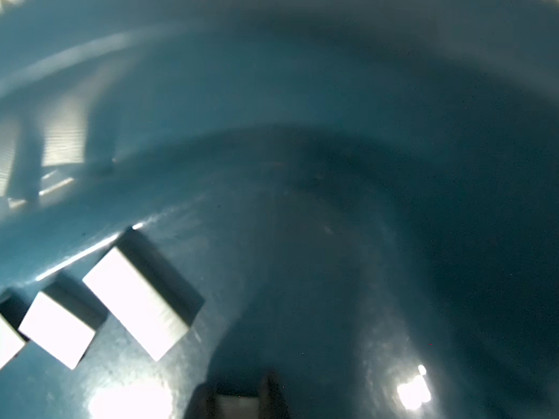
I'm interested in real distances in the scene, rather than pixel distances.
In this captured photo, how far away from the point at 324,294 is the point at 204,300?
32 mm

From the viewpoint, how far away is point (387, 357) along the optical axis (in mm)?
98

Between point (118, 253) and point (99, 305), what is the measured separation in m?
0.016

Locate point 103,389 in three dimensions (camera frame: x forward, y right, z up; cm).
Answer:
(9.8, -5.0, -4.8)

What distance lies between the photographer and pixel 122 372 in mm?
97

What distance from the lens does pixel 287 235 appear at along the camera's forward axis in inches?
3.71

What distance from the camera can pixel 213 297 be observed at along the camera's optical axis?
0.311 ft

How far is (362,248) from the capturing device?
9.5 centimetres

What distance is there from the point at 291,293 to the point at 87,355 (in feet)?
0.196

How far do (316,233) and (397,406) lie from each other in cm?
4.8

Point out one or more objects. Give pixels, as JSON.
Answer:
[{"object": "tray", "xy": [466, 138]}]

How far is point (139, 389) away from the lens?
9.7cm

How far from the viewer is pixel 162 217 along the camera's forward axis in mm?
92

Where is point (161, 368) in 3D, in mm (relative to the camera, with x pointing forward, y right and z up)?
(95, -33, -40)

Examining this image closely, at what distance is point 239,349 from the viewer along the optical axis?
3.63 inches
